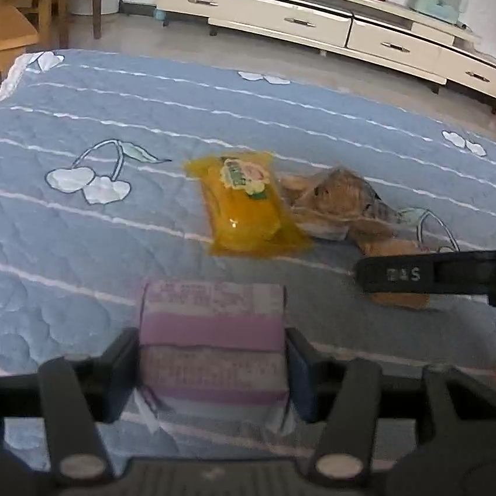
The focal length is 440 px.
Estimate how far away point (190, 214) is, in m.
0.282
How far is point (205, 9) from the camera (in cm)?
232.9
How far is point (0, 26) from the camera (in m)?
0.785
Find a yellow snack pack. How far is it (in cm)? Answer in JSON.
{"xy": [251, 223], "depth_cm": 24.4}
